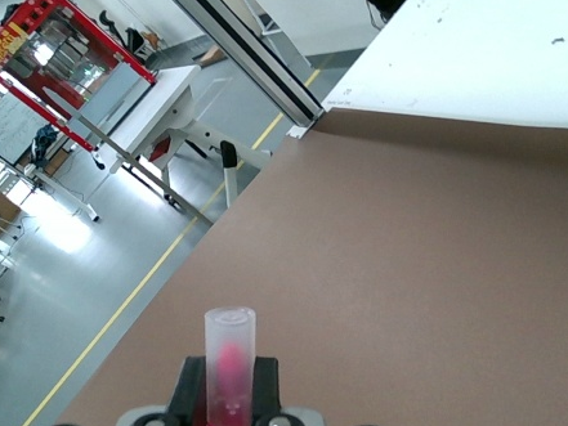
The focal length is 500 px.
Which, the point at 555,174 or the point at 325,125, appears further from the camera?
the point at 325,125

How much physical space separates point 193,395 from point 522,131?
402 mm

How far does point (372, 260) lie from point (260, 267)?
170 millimetres

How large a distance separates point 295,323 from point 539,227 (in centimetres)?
23.3

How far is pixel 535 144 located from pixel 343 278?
0.667 feet

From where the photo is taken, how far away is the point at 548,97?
18.04 inches

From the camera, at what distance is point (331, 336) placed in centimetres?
44.7

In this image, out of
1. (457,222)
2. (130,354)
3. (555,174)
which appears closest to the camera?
(555,174)

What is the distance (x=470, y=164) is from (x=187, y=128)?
1.463 meters

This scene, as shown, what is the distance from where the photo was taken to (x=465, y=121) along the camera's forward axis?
505 mm

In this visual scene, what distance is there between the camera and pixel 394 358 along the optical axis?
1.267ft

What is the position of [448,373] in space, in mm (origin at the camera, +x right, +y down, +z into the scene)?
(113, 110, 349)

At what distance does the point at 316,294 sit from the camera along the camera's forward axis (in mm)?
497

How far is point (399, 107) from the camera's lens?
0.616 metres

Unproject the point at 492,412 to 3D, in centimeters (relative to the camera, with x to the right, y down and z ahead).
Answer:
(12.7, 12.2, 31.3)

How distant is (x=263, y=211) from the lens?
676mm

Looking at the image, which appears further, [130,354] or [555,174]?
[130,354]

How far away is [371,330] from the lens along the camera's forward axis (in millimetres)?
419

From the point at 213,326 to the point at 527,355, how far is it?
24.8 centimetres

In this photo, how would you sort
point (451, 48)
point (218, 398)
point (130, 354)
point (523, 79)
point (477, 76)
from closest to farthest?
1. point (218, 398)
2. point (523, 79)
3. point (477, 76)
4. point (451, 48)
5. point (130, 354)

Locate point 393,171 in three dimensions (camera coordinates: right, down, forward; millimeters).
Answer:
(115, -44, 533)

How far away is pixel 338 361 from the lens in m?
0.424

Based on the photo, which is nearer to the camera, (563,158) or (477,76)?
(563,158)
